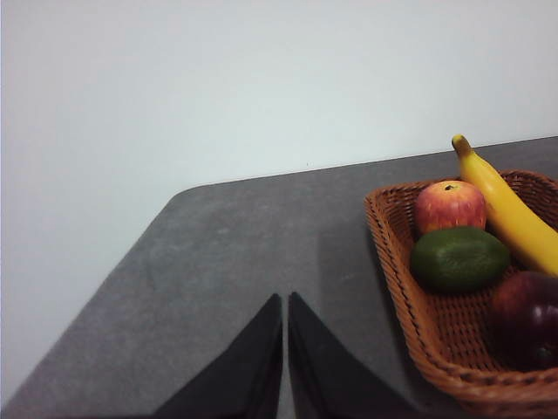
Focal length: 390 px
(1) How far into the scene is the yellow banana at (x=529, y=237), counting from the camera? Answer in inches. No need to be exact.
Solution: 14 inches
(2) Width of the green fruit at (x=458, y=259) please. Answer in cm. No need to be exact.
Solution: 6 centimeters
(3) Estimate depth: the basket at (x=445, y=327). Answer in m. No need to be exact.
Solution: 0.32 meters
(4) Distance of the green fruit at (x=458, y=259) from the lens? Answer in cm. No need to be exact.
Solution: 33 centimeters
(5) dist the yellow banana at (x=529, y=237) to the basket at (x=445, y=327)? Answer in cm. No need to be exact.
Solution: 12 centimeters
